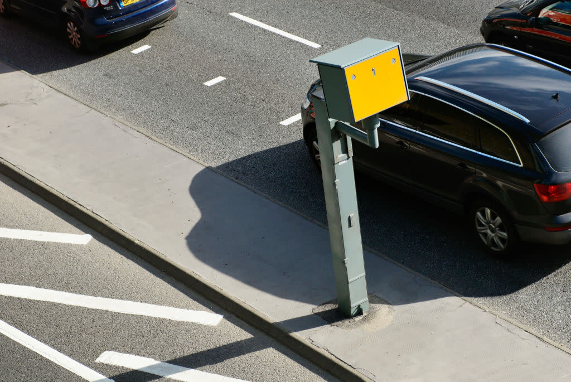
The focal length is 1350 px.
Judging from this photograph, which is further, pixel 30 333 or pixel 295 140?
pixel 295 140

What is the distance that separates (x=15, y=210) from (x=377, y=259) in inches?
200

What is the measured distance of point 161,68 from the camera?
2333 centimetres

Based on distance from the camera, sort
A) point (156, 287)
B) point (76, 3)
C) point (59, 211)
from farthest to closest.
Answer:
1. point (76, 3)
2. point (59, 211)
3. point (156, 287)

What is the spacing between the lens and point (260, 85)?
22.0 m

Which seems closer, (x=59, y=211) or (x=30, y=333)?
(x=30, y=333)

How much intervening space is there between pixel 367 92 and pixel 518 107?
12.6ft

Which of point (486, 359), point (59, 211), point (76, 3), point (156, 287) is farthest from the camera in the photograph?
point (76, 3)

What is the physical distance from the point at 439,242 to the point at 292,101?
649 cm

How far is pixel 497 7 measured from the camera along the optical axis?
72.6 ft

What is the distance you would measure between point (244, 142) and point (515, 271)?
612cm

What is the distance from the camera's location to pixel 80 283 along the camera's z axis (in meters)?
14.5

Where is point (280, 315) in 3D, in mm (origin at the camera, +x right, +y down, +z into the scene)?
(-52, 1222, 13164)

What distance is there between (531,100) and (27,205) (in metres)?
6.83

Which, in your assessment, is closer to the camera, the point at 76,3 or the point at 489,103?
the point at 489,103

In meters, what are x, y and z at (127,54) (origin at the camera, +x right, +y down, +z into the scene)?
(-2.90, -2.49, 24.64)

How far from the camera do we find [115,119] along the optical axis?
20359 millimetres

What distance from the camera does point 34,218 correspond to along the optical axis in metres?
16.7

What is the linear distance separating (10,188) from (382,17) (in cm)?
986

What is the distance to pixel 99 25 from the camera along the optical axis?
2375 cm

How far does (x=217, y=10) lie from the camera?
27016mm

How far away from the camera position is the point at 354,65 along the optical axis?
1000cm

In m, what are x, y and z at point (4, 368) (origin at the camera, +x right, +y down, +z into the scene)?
(-2.60, 1.64, 12.41)
